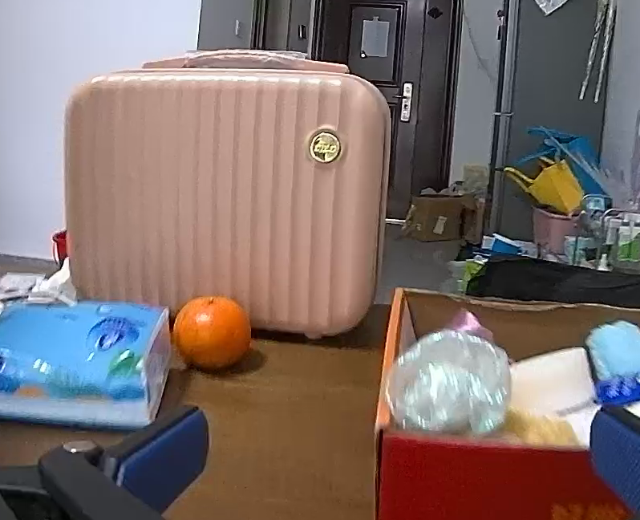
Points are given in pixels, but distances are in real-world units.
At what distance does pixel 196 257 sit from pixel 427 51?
4366 mm

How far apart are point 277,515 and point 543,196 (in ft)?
8.362

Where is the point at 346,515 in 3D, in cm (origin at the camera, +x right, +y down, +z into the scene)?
(1.1, 13.8, 30.4)

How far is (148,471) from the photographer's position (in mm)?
111

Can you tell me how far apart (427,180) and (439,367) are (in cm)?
457.6

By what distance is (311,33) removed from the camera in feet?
14.859

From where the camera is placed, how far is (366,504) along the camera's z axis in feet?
1.034

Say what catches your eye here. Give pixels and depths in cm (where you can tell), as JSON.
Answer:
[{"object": "clear iridescent ball", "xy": [446, 383]}, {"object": "red cardboard box", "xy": [470, 488], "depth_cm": 26.0}, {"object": "light-blue plush", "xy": [633, 359], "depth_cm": 39.5}, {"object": "pink hard case", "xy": [224, 197], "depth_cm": 50.7}, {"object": "blue tissue pack", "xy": [63, 363], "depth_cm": 36.3}]

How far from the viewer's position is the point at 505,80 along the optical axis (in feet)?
9.230

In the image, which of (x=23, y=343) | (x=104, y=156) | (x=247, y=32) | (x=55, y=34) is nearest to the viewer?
(x=23, y=343)

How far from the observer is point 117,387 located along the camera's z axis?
0.361 metres

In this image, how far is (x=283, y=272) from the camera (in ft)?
1.689

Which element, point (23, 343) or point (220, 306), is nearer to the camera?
point (23, 343)

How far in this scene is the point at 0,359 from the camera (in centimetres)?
35.4

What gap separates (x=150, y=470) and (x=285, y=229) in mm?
399

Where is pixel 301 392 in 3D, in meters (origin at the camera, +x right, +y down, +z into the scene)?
(-0.015, 0.100, 0.446)

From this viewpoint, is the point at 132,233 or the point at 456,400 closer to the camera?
the point at 456,400

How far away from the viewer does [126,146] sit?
20.07 inches
